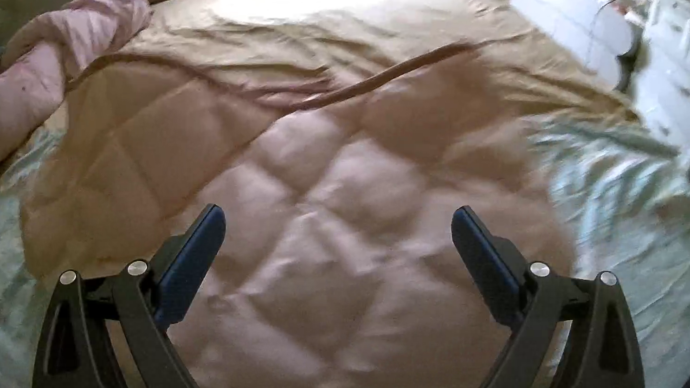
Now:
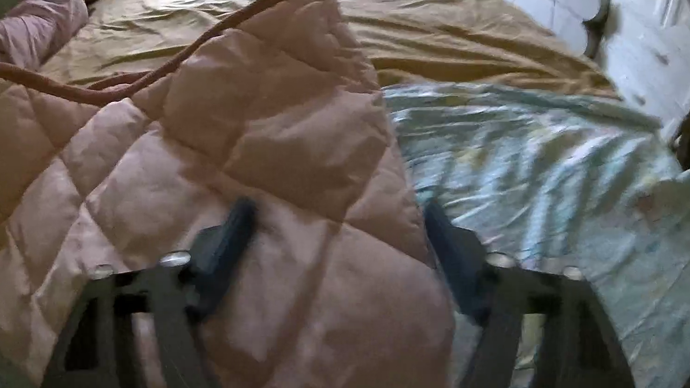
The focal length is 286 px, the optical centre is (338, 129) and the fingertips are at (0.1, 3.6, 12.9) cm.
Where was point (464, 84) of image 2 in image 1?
[533, 117]
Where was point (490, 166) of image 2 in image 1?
[557, 179]
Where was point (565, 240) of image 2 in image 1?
[607, 232]
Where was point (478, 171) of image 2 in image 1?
[550, 183]
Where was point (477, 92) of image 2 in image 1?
[544, 124]
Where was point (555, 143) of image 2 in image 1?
[599, 164]
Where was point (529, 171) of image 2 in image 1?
[583, 184]
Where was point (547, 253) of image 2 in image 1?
[596, 240]
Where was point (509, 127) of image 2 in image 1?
[568, 152]
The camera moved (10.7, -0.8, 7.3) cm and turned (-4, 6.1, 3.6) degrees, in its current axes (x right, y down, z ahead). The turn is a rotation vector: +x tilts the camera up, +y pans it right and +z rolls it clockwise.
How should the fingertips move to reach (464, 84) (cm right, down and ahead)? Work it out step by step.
Match in image 1: (533, 117)
Lens distortion: too large to triangulate
Depth by eye ≈ 30.7 cm
Right of the camera ≈ 14.6 cm
Down from the camera ≈ -5.3 cm
From the fingertips = (right, down, depth) − fingertips = (14.6, -5.3, 30.7) − (0.1, 3.6, 12.9) = (14.5, -8.9, 17.8) cm
Would the fingertips close on that exact spot? no
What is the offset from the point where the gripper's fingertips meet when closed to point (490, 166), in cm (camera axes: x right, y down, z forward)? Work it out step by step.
Match in image 1: (557, 179)
Lens distortion: too large to triangulate
Depth by eye ≈ 23.0 cm
Right of the camera ≈ 13.7 cm
Down from the camera ≈ 3.3 cm
From the fingertips = (right, down, depth) − fingertips = (13.7, 3.3, 23.0) − (0.1, 3.6, 12.9) = (13.6, -0.3, 10.1) cm
Would the fingertips close on that exact spot? no
